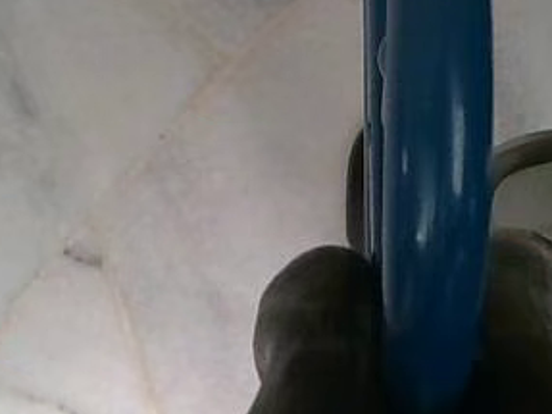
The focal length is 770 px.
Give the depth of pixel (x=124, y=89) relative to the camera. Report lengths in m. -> 0.585
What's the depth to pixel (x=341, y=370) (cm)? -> 6.5
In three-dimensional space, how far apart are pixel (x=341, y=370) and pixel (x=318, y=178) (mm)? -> 512
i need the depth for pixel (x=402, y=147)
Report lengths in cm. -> 6.3
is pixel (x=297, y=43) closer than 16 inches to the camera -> no
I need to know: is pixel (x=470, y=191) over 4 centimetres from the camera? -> yes
